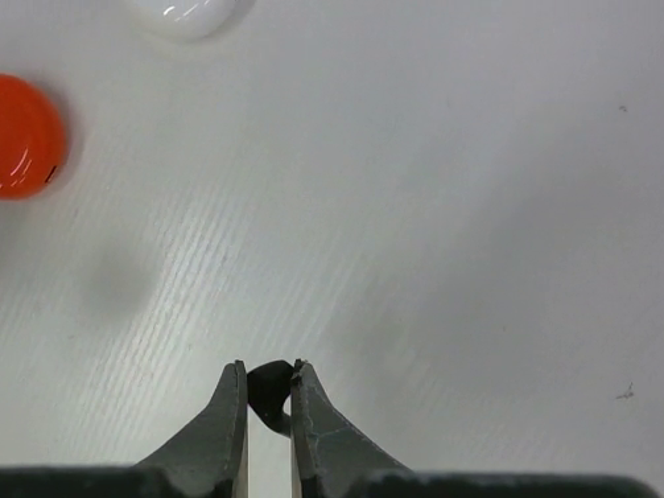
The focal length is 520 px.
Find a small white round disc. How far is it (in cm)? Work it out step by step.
Position in the image: (172, 16)
Endpoints: (139, 18), (227, 18)
Size in the image = 227 − 139 = 88 px
Actual size ≈ 3.3 cm
Depth = focal length × actual size / size in the image = 520 × 3.3 / 88 = 19.5 cm
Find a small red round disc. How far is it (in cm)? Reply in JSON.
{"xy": [3, 131], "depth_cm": 20.2}
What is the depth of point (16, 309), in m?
0.230
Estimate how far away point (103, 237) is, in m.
0.220
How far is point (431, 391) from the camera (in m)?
0.210
